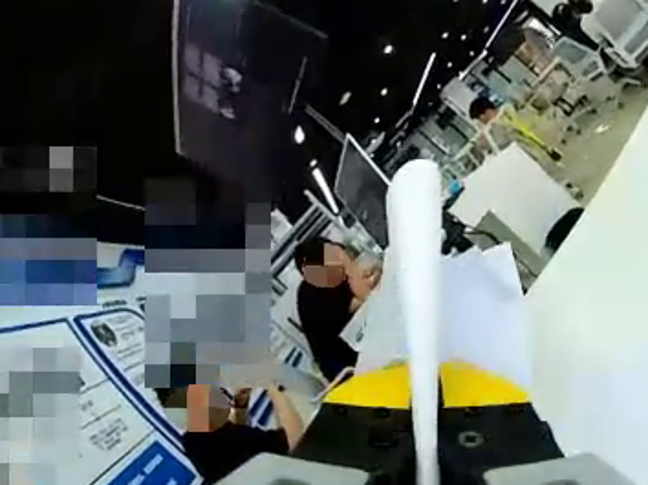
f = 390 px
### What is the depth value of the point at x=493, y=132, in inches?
93.5 in

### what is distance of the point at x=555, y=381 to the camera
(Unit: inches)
12.5 in

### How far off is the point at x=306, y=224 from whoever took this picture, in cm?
498.2 cm

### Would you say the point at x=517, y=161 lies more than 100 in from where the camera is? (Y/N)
N

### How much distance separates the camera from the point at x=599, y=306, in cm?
32.7 cm

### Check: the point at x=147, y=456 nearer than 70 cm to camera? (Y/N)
N

